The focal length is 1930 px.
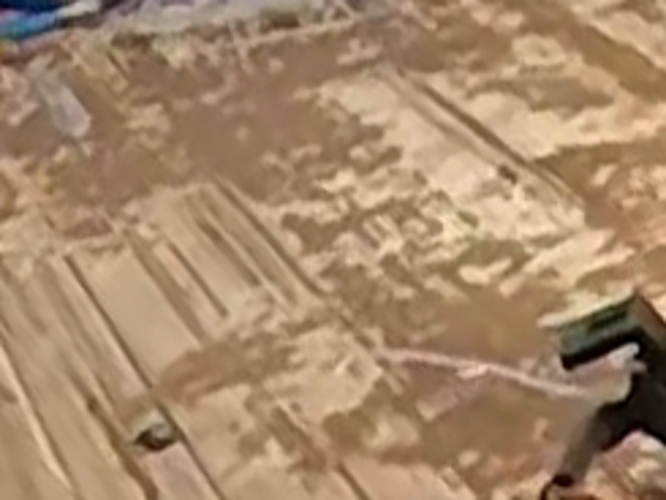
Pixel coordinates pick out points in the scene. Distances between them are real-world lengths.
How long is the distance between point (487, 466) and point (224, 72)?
42.0cm

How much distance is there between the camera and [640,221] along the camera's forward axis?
82.1cm

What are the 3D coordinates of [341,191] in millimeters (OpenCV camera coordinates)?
(4, -27, 882)

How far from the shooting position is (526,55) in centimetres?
100.4

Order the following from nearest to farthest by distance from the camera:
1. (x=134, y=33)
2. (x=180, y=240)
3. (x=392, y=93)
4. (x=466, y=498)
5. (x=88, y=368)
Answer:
1. (x=466, y=498)
2. (x=88, y=368)
3. (x=180, y=240)
4. (x=392, y=93)
5. (x=134, y=33)

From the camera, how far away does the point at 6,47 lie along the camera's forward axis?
1.086 metres

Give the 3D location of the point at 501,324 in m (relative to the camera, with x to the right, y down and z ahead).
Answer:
(0.066, 0.029, 0.762)

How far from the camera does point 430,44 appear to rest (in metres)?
1.040

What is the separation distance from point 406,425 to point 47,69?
42.8 cm

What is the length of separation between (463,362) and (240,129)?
26.6 centimetres

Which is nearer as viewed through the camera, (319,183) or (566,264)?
(566,264)

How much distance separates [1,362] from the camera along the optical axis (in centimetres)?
77.3

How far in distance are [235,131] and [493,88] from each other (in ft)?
0.435

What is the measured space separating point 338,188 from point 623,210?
13.4 cm

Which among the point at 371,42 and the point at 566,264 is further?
the point at 371,42

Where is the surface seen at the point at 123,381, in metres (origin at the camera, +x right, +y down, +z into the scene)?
(-0.080, 0.050, 0.748)

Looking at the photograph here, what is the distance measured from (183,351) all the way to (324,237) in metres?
0.105

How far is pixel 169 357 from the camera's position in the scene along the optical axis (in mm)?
761

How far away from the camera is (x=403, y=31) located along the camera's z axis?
106.3 cm

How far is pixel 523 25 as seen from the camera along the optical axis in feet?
3.442

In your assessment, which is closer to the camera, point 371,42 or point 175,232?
point 175,232

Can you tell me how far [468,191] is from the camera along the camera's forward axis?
87.2 cm

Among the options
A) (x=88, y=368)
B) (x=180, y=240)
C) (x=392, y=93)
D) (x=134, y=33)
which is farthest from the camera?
(x=134, y=33)
